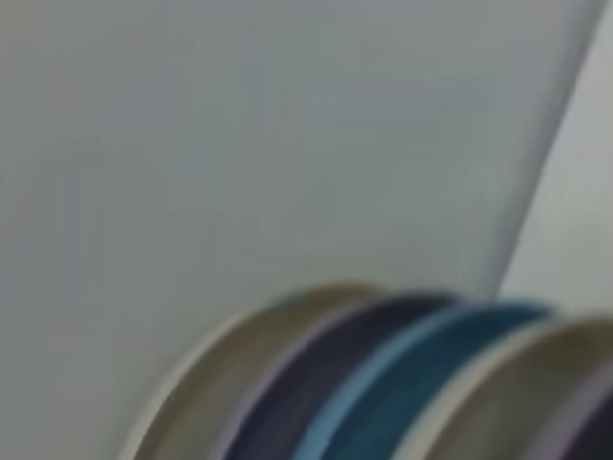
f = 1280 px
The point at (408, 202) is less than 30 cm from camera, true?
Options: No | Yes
No
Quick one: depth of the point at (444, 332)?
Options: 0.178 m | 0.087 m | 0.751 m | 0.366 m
0.366 m
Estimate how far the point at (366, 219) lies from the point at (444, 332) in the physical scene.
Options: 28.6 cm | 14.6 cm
14.6 cm
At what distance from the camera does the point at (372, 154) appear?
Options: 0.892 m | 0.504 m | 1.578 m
0.504 m
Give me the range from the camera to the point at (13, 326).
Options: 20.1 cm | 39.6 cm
39.6 cm
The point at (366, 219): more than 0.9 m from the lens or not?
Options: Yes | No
No
